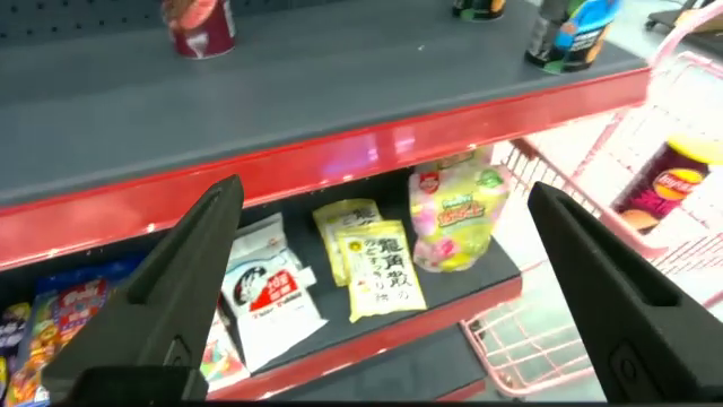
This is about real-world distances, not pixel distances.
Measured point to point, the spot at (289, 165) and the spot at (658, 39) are three hundred fifty-six centimetres apart.
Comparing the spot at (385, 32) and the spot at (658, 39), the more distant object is the spot at (658, 39).
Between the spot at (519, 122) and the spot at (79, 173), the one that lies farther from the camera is the spot at (519, 122).
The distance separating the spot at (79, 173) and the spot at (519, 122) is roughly thirty-seven centimetres.
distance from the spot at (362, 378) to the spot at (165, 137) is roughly eighty-two centimetres
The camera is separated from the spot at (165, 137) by thirty centimetres.
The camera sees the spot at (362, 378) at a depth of ninety-four centimetres.
